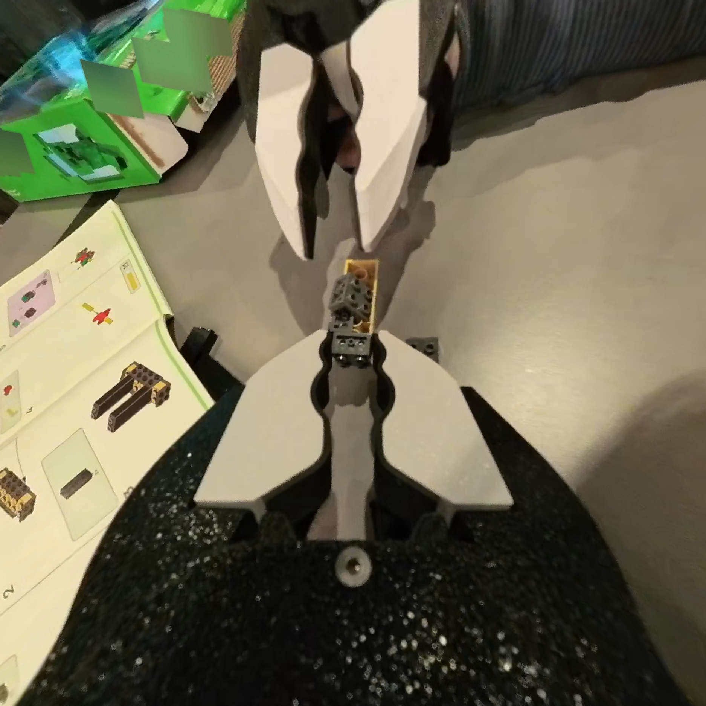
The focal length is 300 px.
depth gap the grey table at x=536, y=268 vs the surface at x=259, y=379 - 63 mm.
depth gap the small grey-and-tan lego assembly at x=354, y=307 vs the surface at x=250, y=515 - 69 mm.
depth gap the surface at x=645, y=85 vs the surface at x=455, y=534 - 126 mm.
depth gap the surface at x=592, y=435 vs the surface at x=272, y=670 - 84 mm.
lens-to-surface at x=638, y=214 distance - 157 mm.
